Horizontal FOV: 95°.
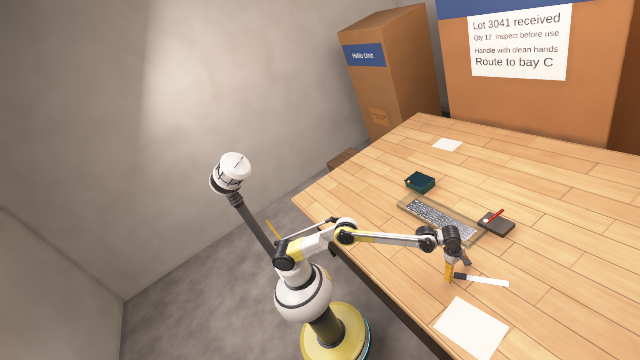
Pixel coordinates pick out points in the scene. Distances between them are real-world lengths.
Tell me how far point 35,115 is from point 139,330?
216.1 cm

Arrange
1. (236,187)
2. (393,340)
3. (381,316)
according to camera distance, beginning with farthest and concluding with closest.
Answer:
(381,316)
(393,340)
(236,187)

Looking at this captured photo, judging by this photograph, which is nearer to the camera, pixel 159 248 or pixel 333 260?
pixel 333 260

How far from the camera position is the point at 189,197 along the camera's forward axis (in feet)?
10.86

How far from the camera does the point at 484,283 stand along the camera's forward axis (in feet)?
4.31

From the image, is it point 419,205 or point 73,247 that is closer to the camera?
point 419,205

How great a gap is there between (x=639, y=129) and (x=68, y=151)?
434.1 cm

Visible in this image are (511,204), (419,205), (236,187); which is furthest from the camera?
(419,205)

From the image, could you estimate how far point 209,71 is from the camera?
298.1cm

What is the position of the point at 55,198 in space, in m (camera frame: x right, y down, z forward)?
(-2.440, 0.171, 2.716)

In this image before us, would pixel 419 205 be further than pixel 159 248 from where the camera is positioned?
No

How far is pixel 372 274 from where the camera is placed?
1.56 m

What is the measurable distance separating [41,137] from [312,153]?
2.67 metres

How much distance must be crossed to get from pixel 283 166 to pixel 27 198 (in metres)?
2.44

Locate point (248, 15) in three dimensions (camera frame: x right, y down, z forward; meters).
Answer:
(-0.724, -1.666, 2.982)

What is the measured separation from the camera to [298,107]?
3584mm

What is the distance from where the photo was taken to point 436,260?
1491mm

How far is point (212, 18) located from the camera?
284.0 centimetres

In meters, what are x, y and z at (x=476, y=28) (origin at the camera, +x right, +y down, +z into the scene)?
(1.014, -0.982, 1.908)

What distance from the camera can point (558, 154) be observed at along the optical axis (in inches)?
68.84

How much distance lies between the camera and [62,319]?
241.1 cm

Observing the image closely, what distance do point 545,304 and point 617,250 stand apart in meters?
0.40

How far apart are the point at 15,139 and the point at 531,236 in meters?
3.75
